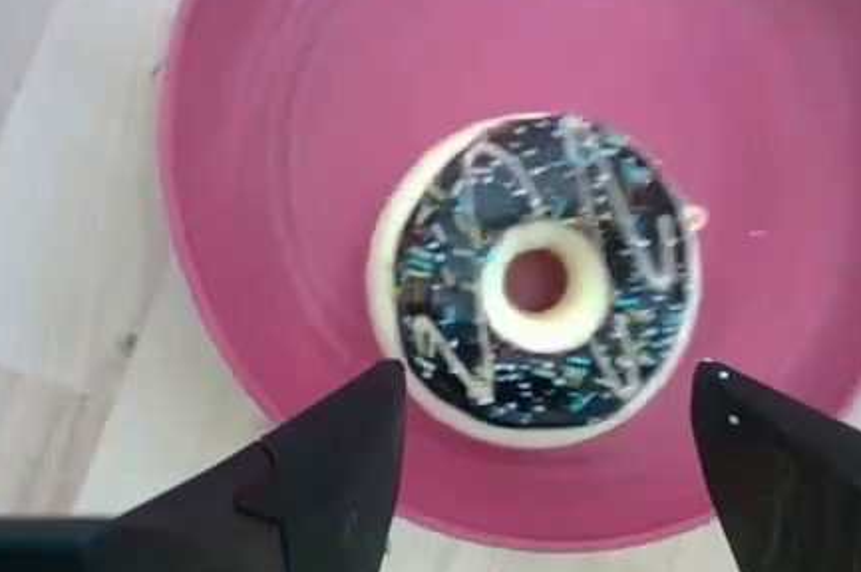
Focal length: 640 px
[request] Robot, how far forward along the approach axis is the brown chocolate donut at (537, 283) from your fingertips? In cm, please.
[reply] Something like 5 centimetres.
